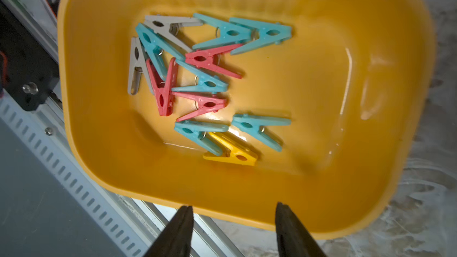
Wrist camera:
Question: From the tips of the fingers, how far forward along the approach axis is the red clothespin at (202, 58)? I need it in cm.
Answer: 11.6

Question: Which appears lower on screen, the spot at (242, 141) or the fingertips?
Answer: the fingertips

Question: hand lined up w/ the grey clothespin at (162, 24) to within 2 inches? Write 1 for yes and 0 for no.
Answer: 0

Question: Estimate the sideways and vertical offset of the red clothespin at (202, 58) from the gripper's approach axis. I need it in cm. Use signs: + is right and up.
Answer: -3.4, 5.1

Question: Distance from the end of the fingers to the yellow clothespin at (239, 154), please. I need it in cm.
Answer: 9.0

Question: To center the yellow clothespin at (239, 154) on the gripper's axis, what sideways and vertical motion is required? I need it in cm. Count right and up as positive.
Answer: 0.3, -3.1

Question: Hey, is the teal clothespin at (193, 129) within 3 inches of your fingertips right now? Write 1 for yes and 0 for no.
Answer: 0

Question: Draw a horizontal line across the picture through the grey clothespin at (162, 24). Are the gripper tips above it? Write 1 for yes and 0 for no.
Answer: 0

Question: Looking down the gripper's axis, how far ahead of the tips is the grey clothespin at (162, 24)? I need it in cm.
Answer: 12.9

